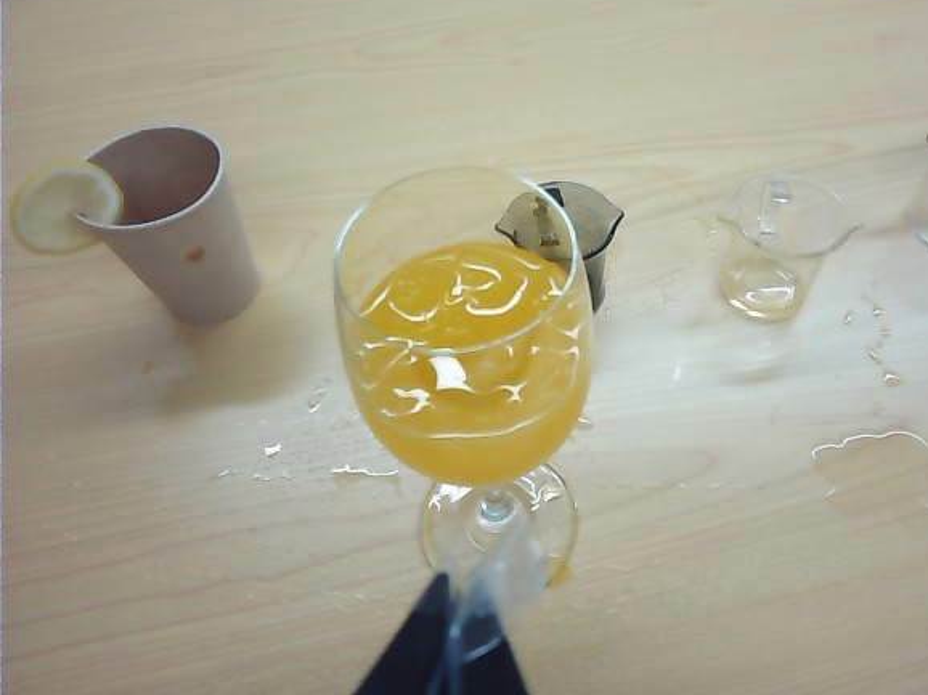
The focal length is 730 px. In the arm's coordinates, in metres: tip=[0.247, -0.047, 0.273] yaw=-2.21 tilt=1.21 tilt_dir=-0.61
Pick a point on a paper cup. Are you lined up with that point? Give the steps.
Paper cup: at (167, 222)
Where the gripper would land if lowered straight down: below the image
Offset right in the image ≈ -0.173 m
Offset up in the image ≈ 0.223 m
Image right, in the arm's axes = (cos(yaw), sin(yaw)) = (cos(-2.21), sin(-2.21)) = (-0.597, -0.803)
Image up, in the arm's axes = (-sin(yaw), cos(yaw)) = (0.803, -0.597)
Move = offset right × image right + offset up × image up = -0.173 × (-0.597, -0.803) + 0.223 × (0.803, -0.597) = (0.282, 0.006) m
New position = tip + move = (0.247, -0.047) + (0.282, 0.006) = (0.529, -0.041) m
Distance to move = √(0.282² + 0.006²) = 0.282 m
Lined up (within 0.02 m)? 0.282 ≥ 0.02, so no
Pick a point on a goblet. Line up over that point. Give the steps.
Goblet: at (466, 342)
Where the gripper would land if lowered straight down: below the image
Offset right in the image ≈ -0.015 m
Offset up in the image ≈ 0.100 m
Image right, in the arm's axes = (cos(yaw), sin(yaw)) = (cos(-2.21), sin(-2.21)) = (-0.597, -0.803)
Image up, in the arm's axes = (-sin(yaw), cos(yaw)) = (0.803, -0.597)
Move = offset right × image right + offset up × image up = -0.015 × (-0.597, -0.803) + 0.100 × (0.803, -0.597) = (0.089, -0.048) m
New position = tip + move = (0.247, -0.047) + (0.089, -0.048) = (0.336, -0.095) m
Distance to move = √(0.089² + (-0.048)²) = 0.101 m
Lined up before the move (within 0.02 m)? 0.101 ≥ 0.02, so no
